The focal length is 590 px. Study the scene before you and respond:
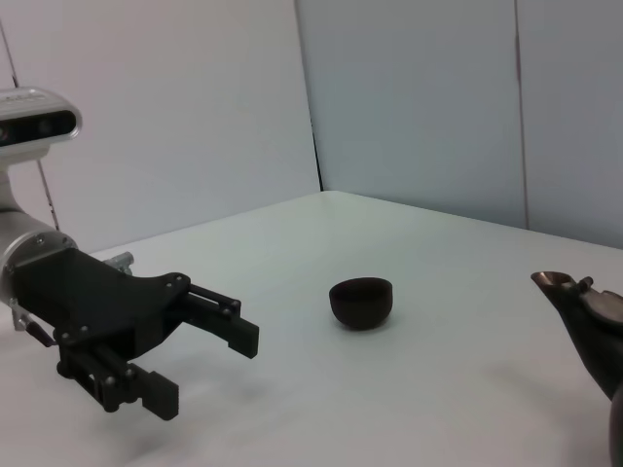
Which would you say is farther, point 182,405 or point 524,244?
point 524,244

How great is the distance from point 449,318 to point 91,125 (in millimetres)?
554

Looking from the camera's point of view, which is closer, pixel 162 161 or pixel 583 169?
pixel 583 169

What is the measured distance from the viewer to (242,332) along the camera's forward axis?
1.191 ft

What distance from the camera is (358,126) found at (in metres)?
0.863

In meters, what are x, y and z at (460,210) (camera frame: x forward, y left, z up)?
(0.745, -0.180, 0.031)

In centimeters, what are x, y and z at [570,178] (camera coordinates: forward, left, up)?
(59.9, -25.5, 5.7)

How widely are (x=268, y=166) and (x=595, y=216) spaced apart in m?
0.495

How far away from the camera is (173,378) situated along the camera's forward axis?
0.435 m

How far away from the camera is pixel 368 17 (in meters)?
0.776

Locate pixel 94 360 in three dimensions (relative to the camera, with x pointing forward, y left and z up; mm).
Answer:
(311, 117, -66)

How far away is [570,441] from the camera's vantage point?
31.1cm

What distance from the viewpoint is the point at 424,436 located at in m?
0.332

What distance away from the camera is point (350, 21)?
806mm

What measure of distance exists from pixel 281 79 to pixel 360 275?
0.439 m

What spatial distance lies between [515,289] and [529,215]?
18.5cm

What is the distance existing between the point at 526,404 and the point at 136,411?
0.821 feet

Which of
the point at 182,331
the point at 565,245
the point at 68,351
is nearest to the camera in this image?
the point at 68,351

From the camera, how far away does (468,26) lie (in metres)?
0.650

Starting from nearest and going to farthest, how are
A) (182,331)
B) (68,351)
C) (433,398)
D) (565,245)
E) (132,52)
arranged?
(68,351)
(433,398)
(182,331)
(565,245)
(132,52)

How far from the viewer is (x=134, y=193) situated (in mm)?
830

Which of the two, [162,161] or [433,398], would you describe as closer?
[433,398]

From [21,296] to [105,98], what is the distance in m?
0.490
